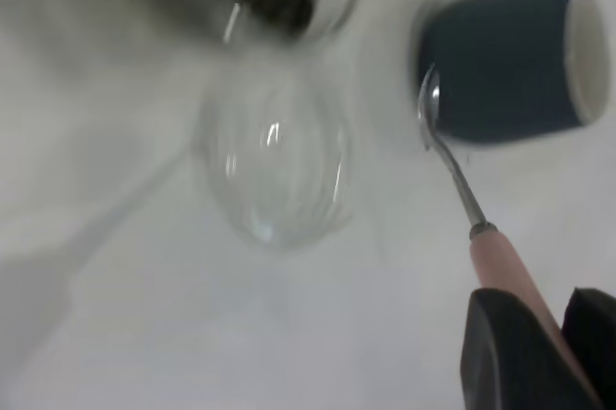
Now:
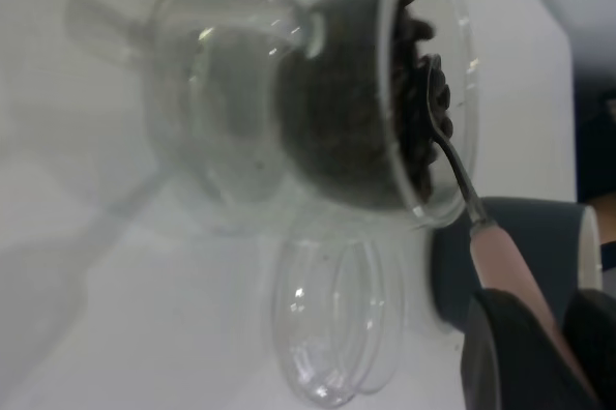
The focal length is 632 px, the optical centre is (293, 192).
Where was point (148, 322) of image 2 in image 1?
[58, 220]
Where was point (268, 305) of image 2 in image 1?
[202, 176]
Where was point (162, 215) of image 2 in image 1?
[44, 119]
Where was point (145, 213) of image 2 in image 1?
[23, 122]
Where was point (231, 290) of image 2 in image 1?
[151, 171]
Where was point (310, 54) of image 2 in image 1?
out of view
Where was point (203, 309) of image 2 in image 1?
[121, 195]
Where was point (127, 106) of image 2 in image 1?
out of view
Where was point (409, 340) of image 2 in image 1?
[395, 172]
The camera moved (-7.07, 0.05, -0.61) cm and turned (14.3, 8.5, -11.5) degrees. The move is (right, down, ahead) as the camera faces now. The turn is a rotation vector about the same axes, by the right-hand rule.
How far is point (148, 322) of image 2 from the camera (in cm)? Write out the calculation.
Match in image 1: (58, 220)
Lens distortion: small
Corrected for the turn = (58, 220) rotated by (-14.3, -8.5, 11.5) degrees = (-84, 326)
Parallax in x = -84 - 148 = -232 px
Pixels from centre = -84 - 293 = -377 px
Depth = (focal length · move right - pixels from centre · move ahead) / parallax = (632 · (-7.07) - (-377) · (-0.61)) / (-232) = (-4468.24 - 229.97) / (-232) = -4698.21 / (-232) = 20.3 cm
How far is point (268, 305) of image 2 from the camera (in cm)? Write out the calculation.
Match in image 1: (202, 176)
Lens distortion: small
Corrected for the turn = (202, 176) rotated by (-14.3, -8.5, 11.5) degrees = (89, 309)
Parallax in x = 89 - 268 = -179 px
Pixels from centre = 89 - 293 = -204 px
Depth = (focal length · move right - pixels from centre · move ahead) / parallax = (632 · (-7.07) - (-204) · (-0.61)) / (-179) = (-4468.24 - 124.44) / (-179) = -4592.68 / (-179) = 25.7 cm
